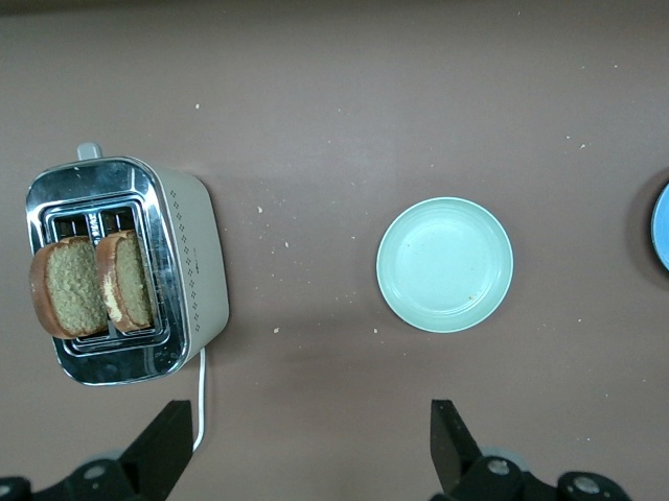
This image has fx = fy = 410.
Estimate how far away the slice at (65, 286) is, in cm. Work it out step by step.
True size ≈ 9.8 cm
Edge pixels: (57, 242), (74, 337)
Apparent size = √((74 − 57)² + (337 − 242)²) = 97 px
Depth = focal length × true size / apparent size = 410 × 9.8 / 97 = 41.4 cm
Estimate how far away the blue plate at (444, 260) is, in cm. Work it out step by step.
True size ≈ 19.7 cm
Edge pixels: (376, 265), (512, 265)
Apparent size = 512 − 376 = 136 px
Depth = focal length × true size / apparent size = 410 × 19.7 / 136 = 59.4 cm
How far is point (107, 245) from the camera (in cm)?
39.2
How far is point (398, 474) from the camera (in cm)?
63.5
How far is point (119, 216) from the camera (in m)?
0.457
